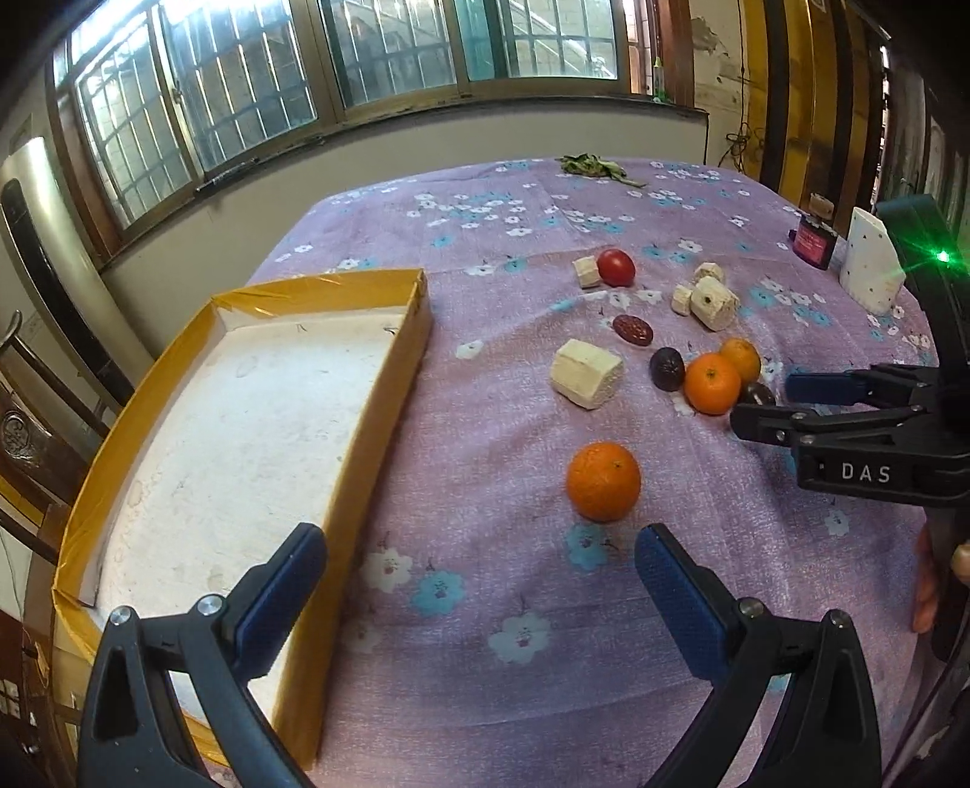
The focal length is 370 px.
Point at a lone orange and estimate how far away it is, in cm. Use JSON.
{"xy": [602, 480], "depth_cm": 14.6}
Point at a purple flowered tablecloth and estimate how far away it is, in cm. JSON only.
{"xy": [485, 607], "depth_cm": 14.5}
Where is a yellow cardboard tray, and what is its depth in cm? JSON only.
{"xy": [388, 388], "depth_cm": 19.4}
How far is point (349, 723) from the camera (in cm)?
11.3
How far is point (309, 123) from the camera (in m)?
0.94
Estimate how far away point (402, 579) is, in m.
0.16
